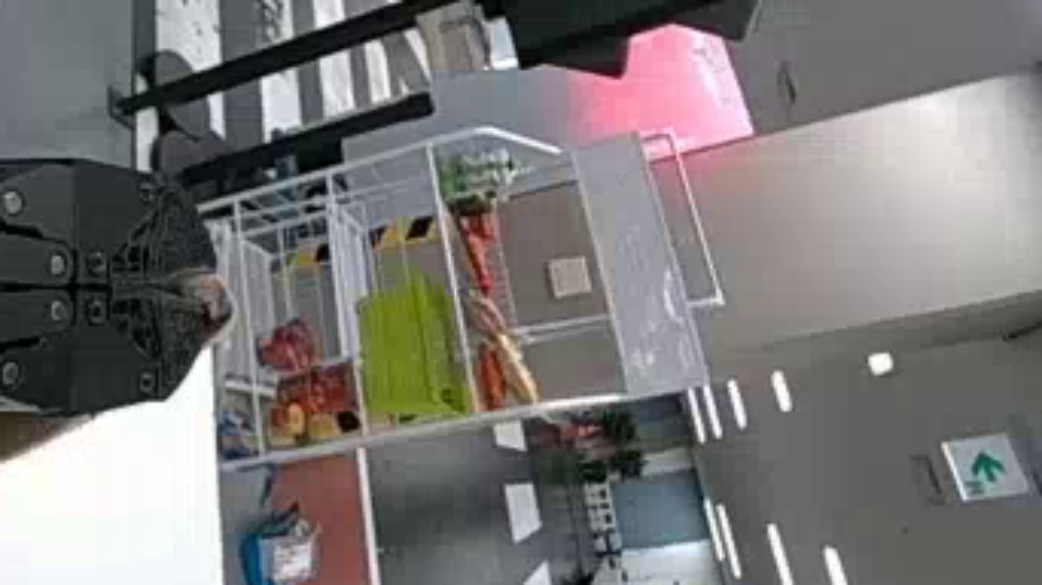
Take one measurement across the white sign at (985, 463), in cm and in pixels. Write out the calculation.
True size: about 22.4 cm
Edges: (981, 436), (990, 496)
Size in pixels = sqrt((990 - 981)^2 + (496 - 436)^2) = 61 px
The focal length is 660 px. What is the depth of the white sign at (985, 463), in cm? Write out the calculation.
Distance = focal length * true size / size in pixels = 660 * 22.4 / 61 = 242.4 cm
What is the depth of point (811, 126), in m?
2.13
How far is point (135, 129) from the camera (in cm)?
202.4
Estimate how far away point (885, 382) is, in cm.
366.9
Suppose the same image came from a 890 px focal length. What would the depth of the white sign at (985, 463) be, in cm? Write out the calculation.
Distance = focal length * true size / size in pixels = 890 * 22.4 / 61 = 326.8 cm
